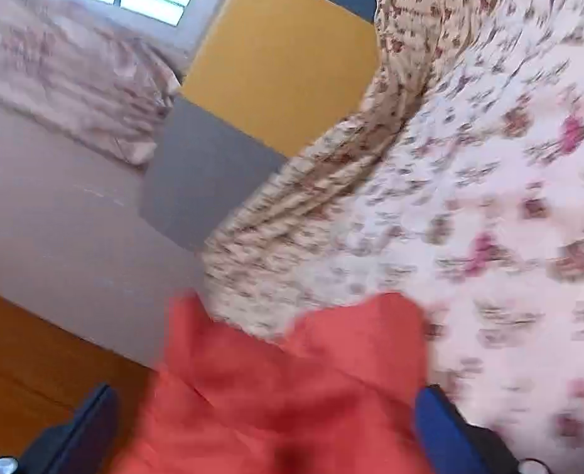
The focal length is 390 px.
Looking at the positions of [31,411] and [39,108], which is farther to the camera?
[31,411]

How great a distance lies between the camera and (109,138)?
1.09 metres

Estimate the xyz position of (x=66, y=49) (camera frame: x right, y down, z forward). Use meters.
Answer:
(-0.635, -0.576, 0.897)

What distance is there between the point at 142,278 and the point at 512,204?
1517 millimetres

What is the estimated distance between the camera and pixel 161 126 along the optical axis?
108.9cm

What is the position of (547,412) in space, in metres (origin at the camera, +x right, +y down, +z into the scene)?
(0.120, 0.075, 0.135)

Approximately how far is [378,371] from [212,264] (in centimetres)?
86.8

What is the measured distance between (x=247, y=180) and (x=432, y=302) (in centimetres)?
75.0

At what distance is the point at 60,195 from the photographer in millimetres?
1308

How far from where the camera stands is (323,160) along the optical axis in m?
0.83

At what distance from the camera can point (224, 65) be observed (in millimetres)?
871

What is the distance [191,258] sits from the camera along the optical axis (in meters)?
1.48

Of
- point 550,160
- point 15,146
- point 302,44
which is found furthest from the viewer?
point 15,146

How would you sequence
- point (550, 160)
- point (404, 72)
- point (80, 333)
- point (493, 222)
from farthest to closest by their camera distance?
point (80, 333) → point (404, 72) → point (493, 222) → point (550, 160)

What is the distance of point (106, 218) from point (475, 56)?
4.414 ft

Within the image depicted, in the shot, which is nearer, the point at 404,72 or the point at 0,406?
the point at 404,72

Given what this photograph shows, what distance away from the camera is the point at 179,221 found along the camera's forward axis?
104.7 cm

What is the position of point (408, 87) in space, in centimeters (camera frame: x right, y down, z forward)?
(24.3, -31.5, 73.8)

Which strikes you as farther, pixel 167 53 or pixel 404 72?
pixel 167 53

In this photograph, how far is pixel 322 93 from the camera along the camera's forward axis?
0.83 m

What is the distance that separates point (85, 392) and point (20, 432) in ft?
1.25

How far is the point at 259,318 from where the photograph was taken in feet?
2.50

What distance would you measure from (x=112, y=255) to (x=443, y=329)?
147.7cm
